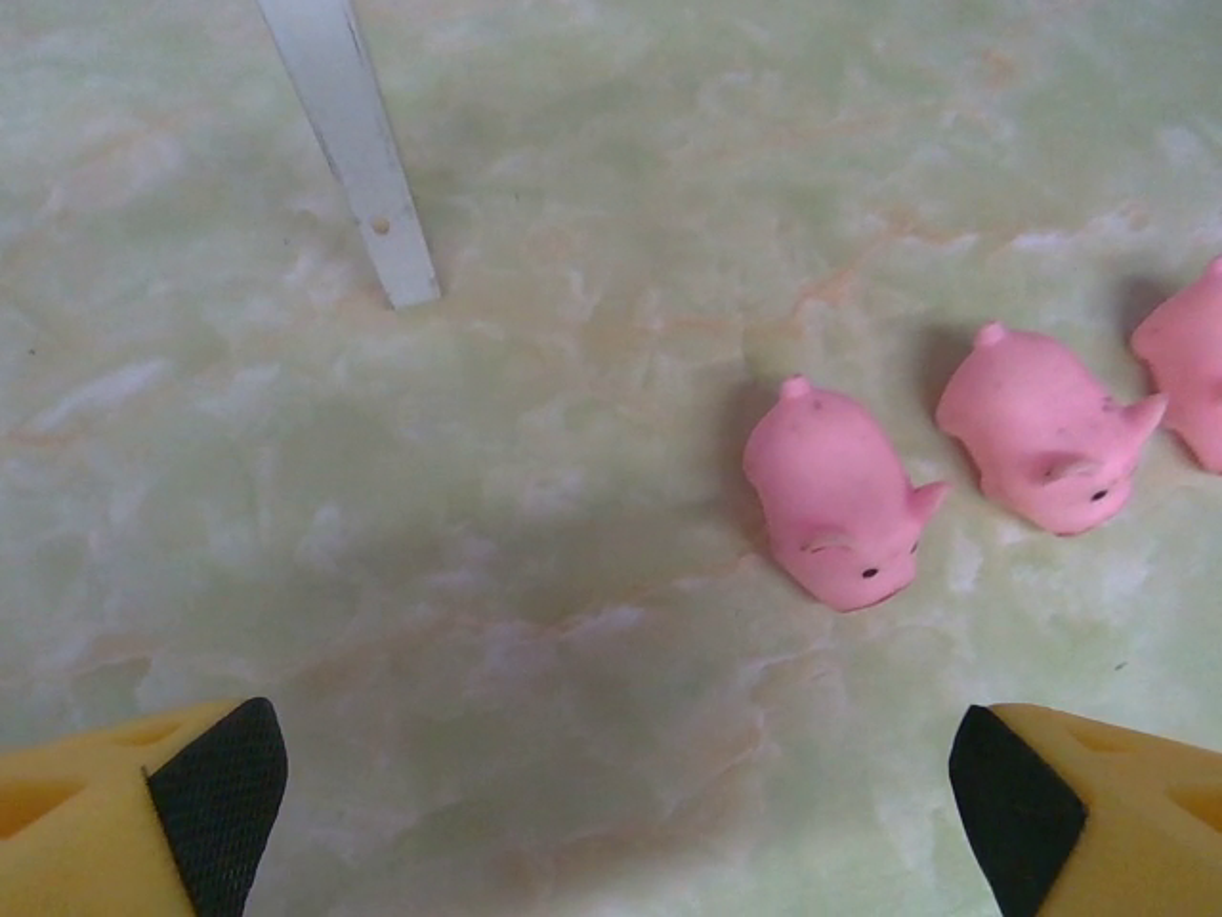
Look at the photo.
If the pink pig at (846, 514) were pushed to the right in the image, would it end up nearer the photo's centre?
a) no b) yes
-> a
If the pink pig were slid straight up to the top edge of the photo, would it still be in the right half?
a) yes b) no
-> a
